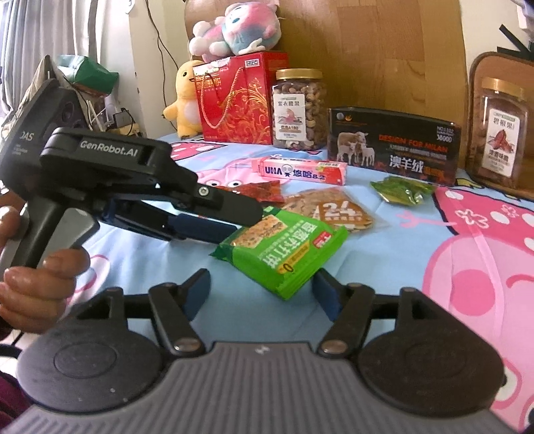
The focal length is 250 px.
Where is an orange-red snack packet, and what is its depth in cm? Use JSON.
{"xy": [264, 192], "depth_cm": 25.7}
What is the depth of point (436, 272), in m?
0.14
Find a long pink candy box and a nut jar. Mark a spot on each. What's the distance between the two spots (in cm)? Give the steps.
Long pink candy box: pixel (314, 171), depth ≈ 28.8 cm
Nut jar: pixel (299, 91), depth ≈ 39.0 cm
Difference in the image plane ≈ 16.2 cm
Depth difference = 39.0 - 28.8 = 10.2 cm
Straight-line distance = √(difference in the image plane² + depth difference²) = √(16.2² + 10.2²) = 19.1 cm
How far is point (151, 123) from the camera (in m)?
0.76
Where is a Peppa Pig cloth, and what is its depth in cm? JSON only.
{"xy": [464, 246], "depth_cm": 15.6}
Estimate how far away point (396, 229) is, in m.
0.19
